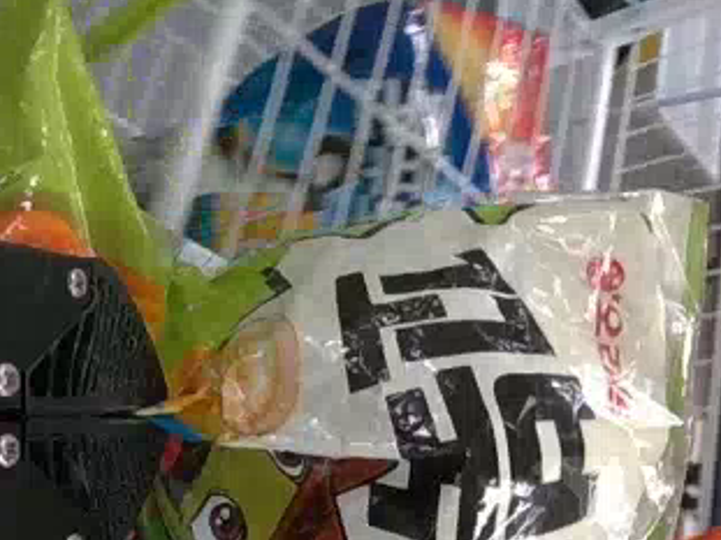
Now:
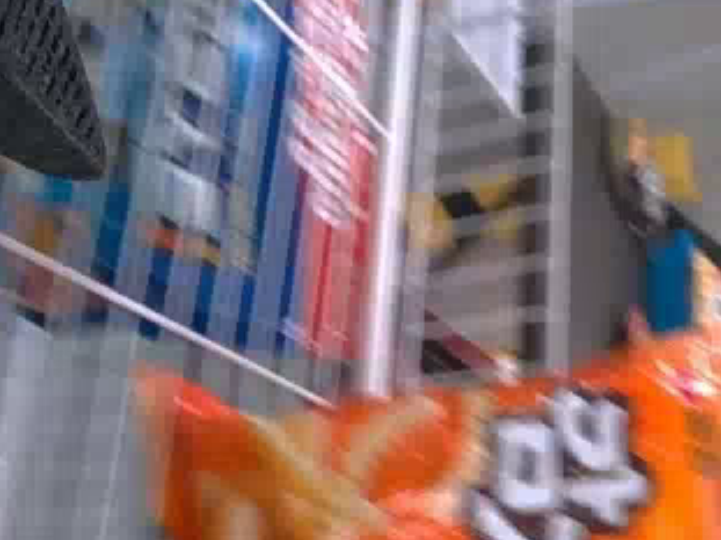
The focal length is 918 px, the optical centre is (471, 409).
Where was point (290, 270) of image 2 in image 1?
hidden
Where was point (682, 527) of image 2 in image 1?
out of view
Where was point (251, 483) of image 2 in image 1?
out of view
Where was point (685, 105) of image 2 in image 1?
out of view
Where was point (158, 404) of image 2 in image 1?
hidden
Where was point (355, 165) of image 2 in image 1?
hidden
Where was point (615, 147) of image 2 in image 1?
out of view
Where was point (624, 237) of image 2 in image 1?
out of view
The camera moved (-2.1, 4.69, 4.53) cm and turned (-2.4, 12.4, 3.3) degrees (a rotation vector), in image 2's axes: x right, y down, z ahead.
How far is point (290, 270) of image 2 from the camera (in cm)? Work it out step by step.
In image 1: hidden, so can't triangulate
Depth by eye ≈ 44.6 cm
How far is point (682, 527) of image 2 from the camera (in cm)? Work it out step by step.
In image 1: out of view, so can't triangulate
Depth by eye ≈ 32.7 cm
